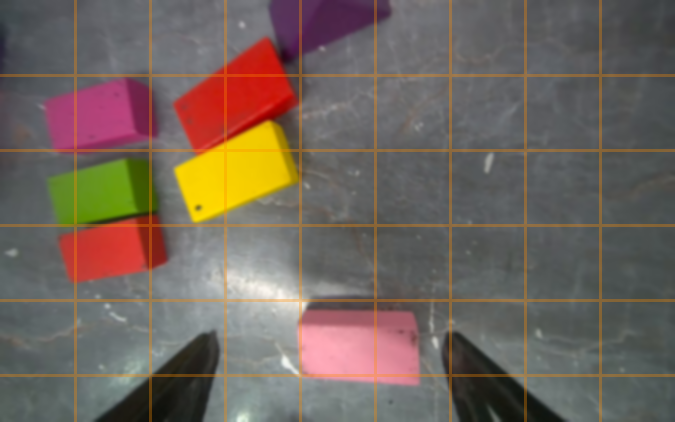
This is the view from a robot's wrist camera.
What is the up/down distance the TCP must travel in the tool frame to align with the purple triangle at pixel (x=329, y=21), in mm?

111 mm up

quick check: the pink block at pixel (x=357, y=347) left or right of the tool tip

Right

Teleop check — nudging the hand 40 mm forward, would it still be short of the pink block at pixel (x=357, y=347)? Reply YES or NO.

NO

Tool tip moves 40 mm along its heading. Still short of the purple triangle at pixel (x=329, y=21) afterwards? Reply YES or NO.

YES

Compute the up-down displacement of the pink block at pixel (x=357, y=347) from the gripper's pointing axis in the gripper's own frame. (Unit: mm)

23 mm down

